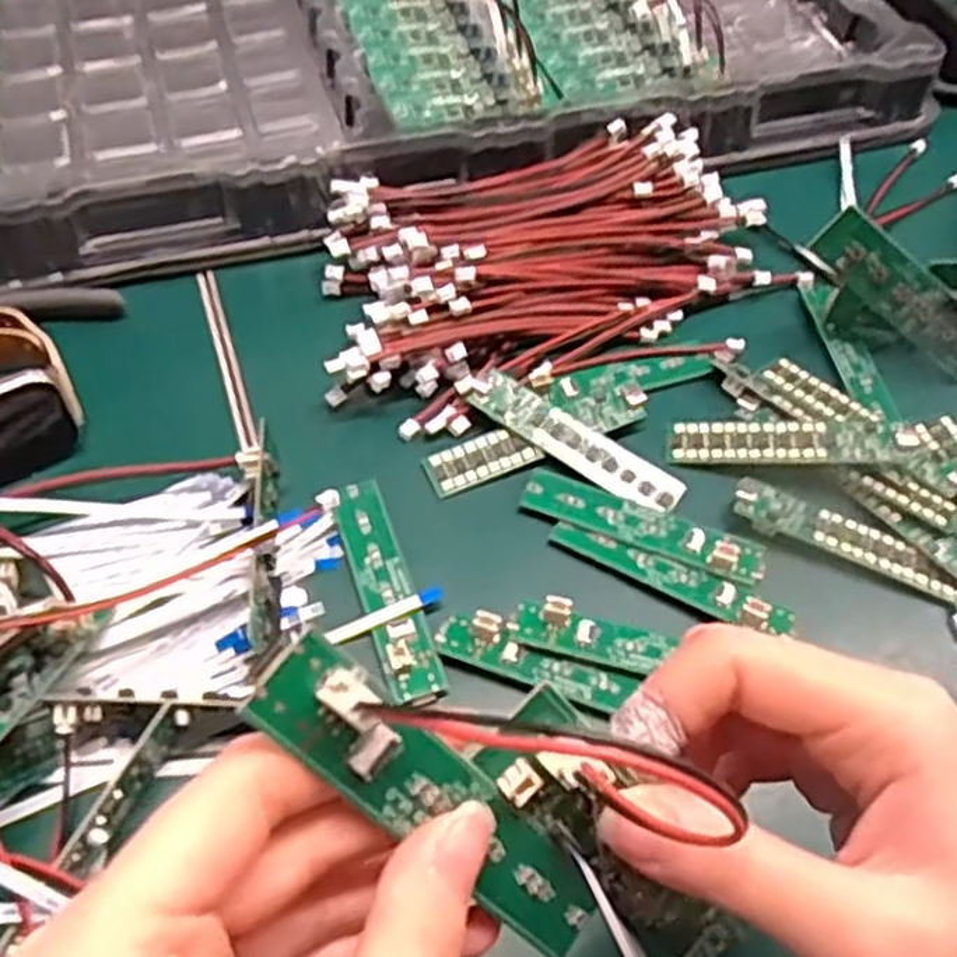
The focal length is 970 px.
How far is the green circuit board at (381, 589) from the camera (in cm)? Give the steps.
Edges: (345, 485), (423, 700)
Physical size ≈ 7.5 cm
Apparent size = √((423 − 345)² + (700 − 485)²) = 229 px
Distance = focal length × physical size ÷ apparent size = 970 × 7.5 ÷ 229 = 31.8 cm
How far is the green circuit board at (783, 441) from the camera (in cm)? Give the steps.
Edges: (668, 446), (927, 447)
Physical size ≈ 9.3 cm
Apparent size = √((927 − 668)² + (447 − 446)²) = 259 px
Distance = focal length × physical size ÷ apparent size = 970 × 9.3 ÷ 259 = 34.8 cm
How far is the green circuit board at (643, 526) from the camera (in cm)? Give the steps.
Edges: (524, 486), (763, 568)
Physical size ≈ 8.8 cm
Apparent size = √((763 − 524)² + (568 − 486)²) = 253 px
Distance = focal length × physical size ÷ apparent size = 970 × 8.8 ÷ 253 = 33.7 cm
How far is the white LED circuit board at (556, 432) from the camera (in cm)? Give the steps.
Edges: (465, 377), (675, 506)
Physical size ≈ 8.9 cm
Apparent size = √((675 − 465)² + (506 − 377)²) = 246 px
Distance = focal length × physical size ÷ apparent size = 970 × 8.9 ÷ 246 = 35.1 cm
